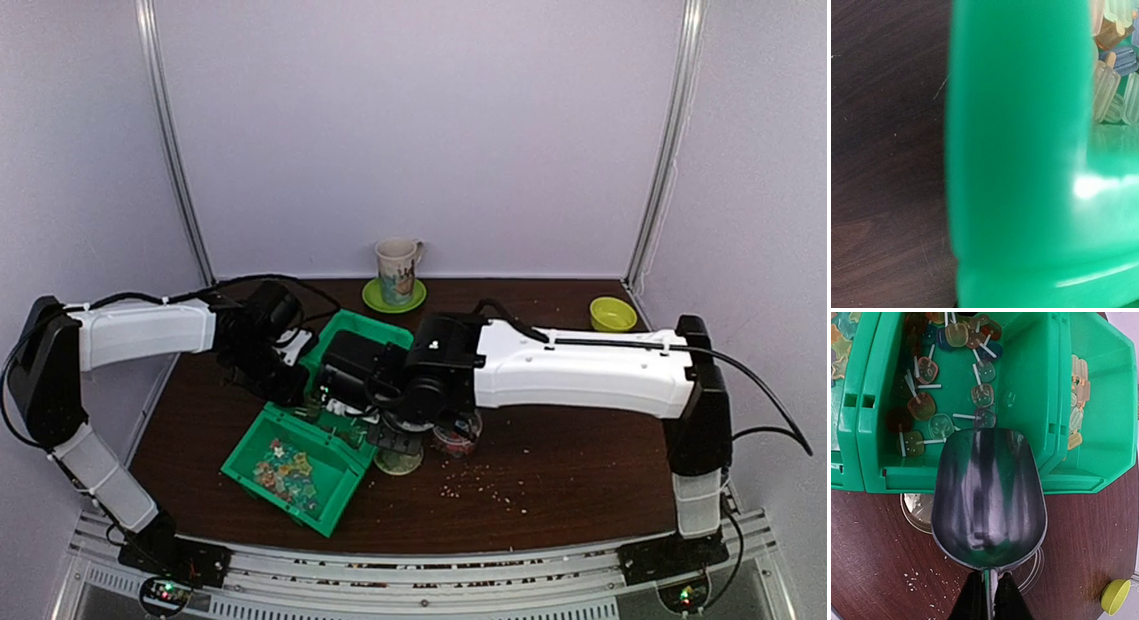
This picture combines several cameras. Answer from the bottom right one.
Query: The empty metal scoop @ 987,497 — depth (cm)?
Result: Roughly 10 cm.
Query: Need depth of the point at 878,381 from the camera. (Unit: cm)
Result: Somewhere near 10 cm.
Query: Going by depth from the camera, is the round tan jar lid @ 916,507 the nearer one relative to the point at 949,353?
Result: nope
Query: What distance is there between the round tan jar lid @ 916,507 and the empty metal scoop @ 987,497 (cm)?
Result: About 15 cm.
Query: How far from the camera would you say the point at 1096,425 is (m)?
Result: Roughly 0.23 m.
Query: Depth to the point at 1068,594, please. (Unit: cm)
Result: About 38 cm.
